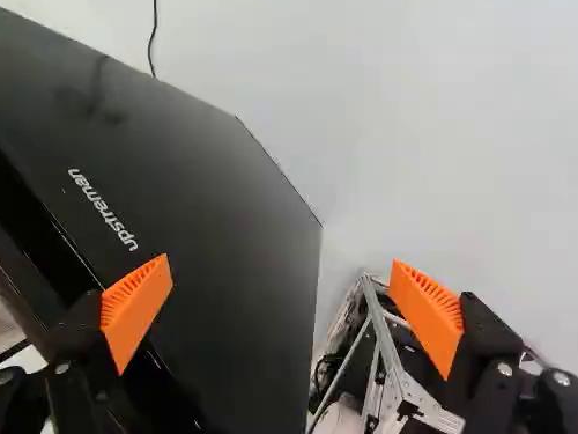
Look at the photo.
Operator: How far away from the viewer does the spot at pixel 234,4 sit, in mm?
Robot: 846
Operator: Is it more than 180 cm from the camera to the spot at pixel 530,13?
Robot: No
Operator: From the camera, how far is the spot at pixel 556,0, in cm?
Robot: 73.2
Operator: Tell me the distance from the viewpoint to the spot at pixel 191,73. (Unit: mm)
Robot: 908
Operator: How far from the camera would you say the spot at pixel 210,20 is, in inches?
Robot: 34.1
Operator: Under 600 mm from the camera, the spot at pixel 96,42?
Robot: No
